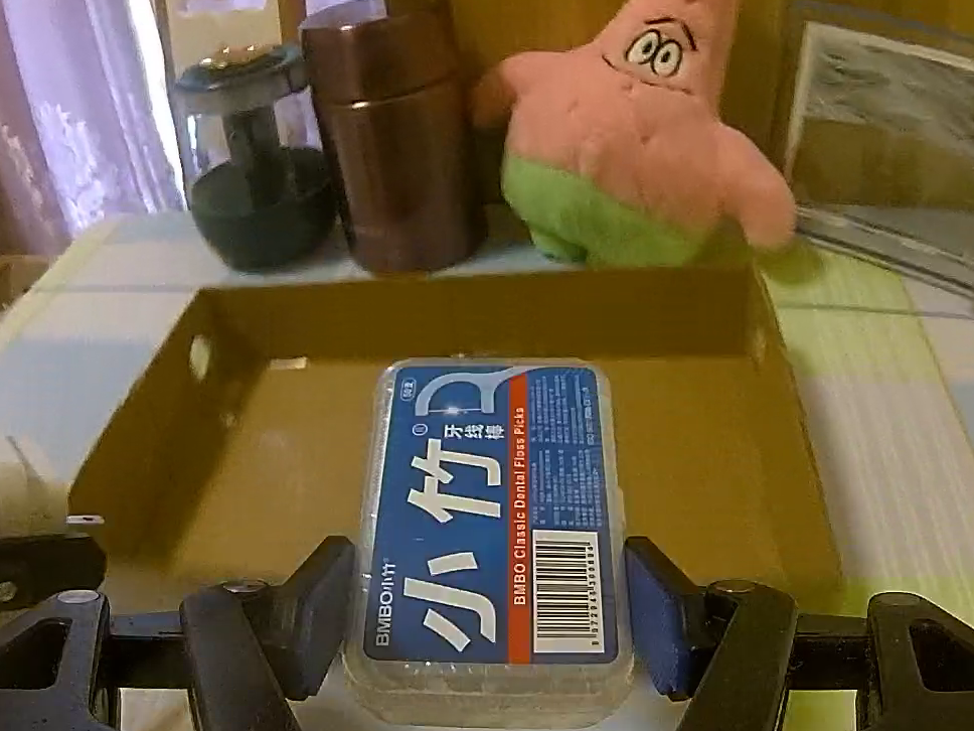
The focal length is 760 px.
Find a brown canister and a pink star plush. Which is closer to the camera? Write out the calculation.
Brown canister: pixel (394, 129), depth ≈ 48.7 cm
Pink star plush: pixel (641, 119), depth ≈ 43.7 cm
Comparison: 43.7 < 48.7
Answer: pink star plush
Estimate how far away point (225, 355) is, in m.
0.465
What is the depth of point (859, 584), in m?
0.304
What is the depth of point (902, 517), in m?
0.328
